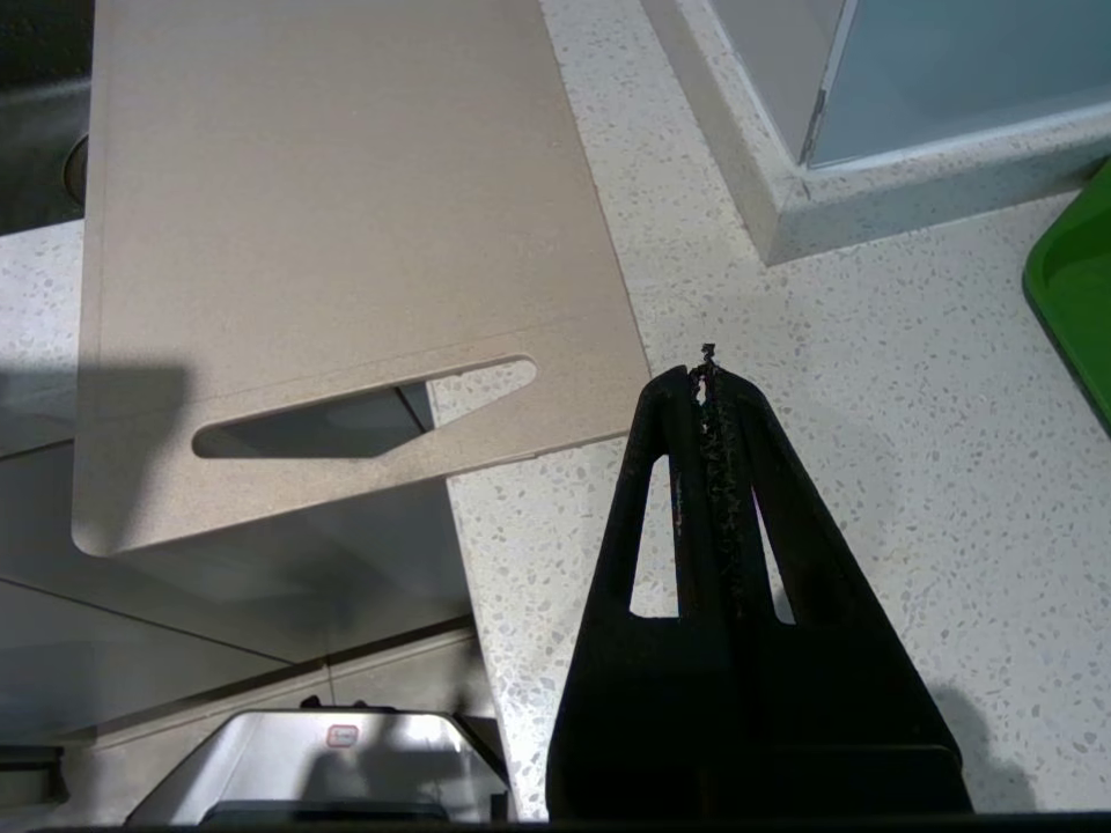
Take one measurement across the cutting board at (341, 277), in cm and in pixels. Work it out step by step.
True size: about 24.0 cm
Edge pixels: (85, 277), (620, 277)
Apparent size = 620 - 85 = 535 px
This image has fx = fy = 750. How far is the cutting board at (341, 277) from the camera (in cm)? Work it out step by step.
Distance = focal length * true size / apparent size = 750 * 24.0 / 535 = 33.6 cm
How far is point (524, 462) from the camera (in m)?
0.312
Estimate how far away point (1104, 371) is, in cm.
32.8
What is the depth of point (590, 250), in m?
0.342
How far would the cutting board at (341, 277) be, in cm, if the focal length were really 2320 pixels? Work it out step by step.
Distance = focal length * true size / apparent size = 2320 * 24.0 / 535 = 104.1 cm
